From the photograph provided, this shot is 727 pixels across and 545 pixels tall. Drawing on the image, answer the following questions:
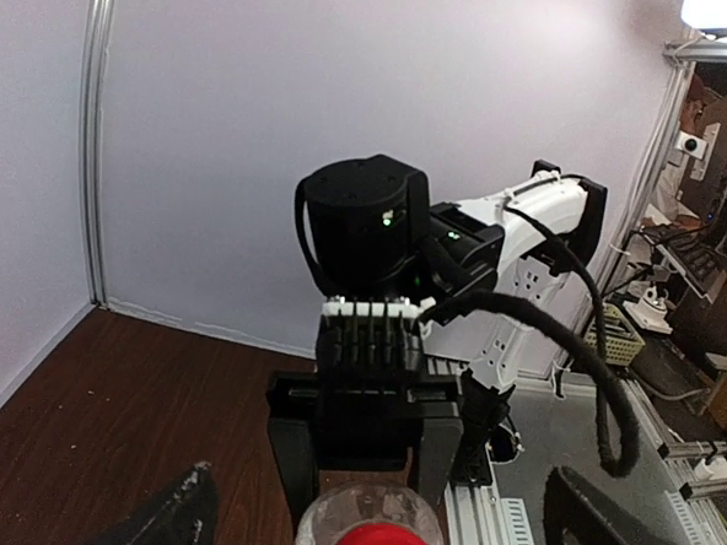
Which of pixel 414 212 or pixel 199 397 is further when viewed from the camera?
pixel 199 397

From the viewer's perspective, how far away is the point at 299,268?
744 millimetres

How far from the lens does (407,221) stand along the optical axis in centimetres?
23.2

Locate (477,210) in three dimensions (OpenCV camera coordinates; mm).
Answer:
(95, -52, 334)

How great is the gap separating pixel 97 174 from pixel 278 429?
0.737 m

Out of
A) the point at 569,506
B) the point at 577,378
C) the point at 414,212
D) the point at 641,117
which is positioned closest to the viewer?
the point at 569,506

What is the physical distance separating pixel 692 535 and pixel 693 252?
552 millimetres

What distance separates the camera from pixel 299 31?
1.881 ft

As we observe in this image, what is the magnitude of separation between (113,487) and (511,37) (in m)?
0.874

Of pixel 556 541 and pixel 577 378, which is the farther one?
pixel 577 378

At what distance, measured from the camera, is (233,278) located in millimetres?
759

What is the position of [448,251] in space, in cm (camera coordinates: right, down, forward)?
(6.0, -1.5, 28.7)

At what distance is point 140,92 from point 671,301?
2450 millimetres

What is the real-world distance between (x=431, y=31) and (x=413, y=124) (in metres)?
0.156

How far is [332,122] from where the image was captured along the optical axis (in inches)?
25.00

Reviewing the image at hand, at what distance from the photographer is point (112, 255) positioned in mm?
753

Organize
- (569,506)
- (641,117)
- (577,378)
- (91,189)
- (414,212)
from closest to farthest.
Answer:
(569,506) → (414,212) → (641,117) → (91,189) → (577,378)

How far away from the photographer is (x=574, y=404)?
0.769 m

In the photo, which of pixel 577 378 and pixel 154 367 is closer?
pixel 154 367

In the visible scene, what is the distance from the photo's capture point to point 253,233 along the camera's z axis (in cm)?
72.1

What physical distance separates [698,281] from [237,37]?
0.889 metres

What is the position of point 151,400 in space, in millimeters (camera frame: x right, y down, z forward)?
(-339, 202, 579)

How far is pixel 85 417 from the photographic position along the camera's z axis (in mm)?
507
